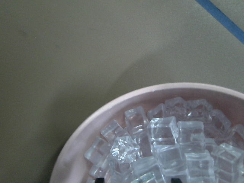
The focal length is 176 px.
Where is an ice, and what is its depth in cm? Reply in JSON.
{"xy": [167, 141], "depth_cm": 16.3}
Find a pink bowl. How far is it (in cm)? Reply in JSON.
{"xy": [114, 104], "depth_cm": 12.3}
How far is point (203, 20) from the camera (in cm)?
20.5
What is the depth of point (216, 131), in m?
0.167
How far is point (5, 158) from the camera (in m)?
0.242
